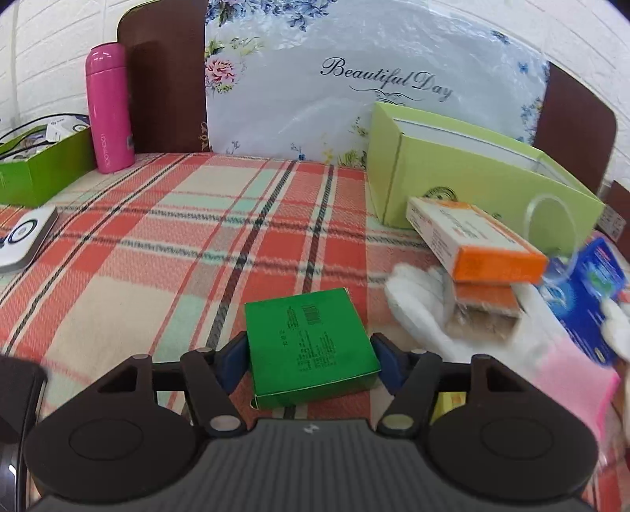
Straight-line distance, the plaid tabletop seen at 158,236 to the green box seen at 309,345: 17cm.
Along the camera's viewing axis, the plaid tabletop seen at 158,236 is 22cm out.
Relative to the camera, the green box seen at 309,345 sits at a depth of 13cm.
